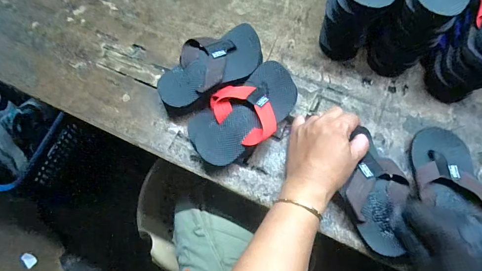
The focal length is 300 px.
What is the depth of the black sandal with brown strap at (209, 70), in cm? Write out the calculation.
Opposite edges: (160, 98), (256, 32)
Physical size ≈ 17.9 cm
Apparent size = √((256 - 160)² + (98 - 32)²) = 116 px
Distance from the camera = focal length × physical size / apparent size = 300 × 17.9 / 116 = 46.3 cm
